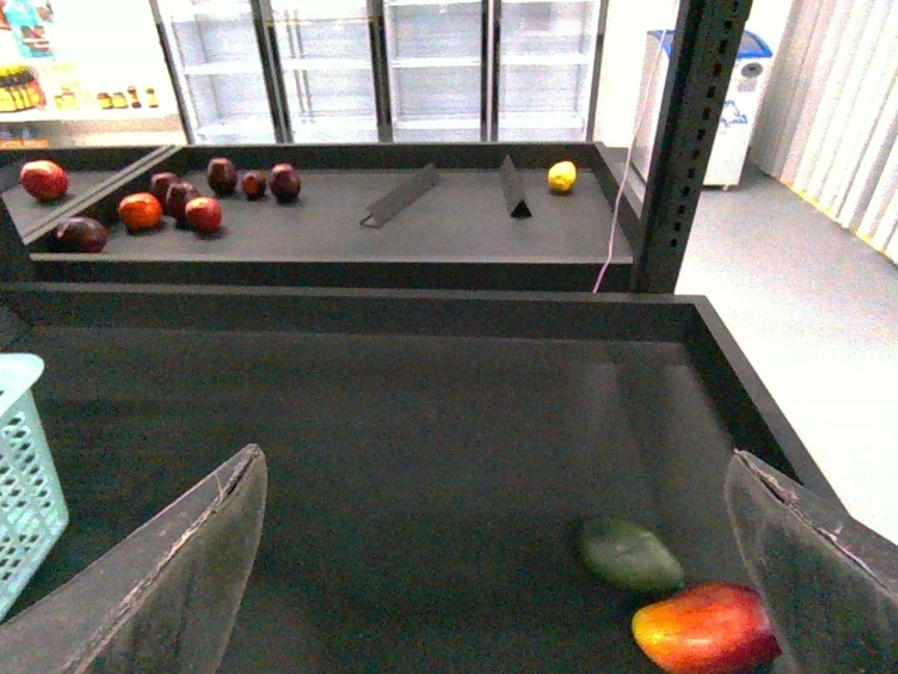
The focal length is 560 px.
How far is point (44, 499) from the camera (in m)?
0.527
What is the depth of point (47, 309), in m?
0.887
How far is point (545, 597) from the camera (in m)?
0.498
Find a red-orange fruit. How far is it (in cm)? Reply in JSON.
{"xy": [706, 626], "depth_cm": 42.9}
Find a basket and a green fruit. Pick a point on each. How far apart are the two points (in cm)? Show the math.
Basket: at (25, 476), depth ≈ 50.2 cm
Green fruit: at (630, 553), depth ≈ 48.8 cm
Gap across the image ≈ 54.7 cm
Depth gap = 50.2 - 48.8 = 1.4 cm
Distance = sqrt(gap across the image^2 + depth gap^2) = sqrt(54.7^2 + 1.4^2) = 54.7 cm
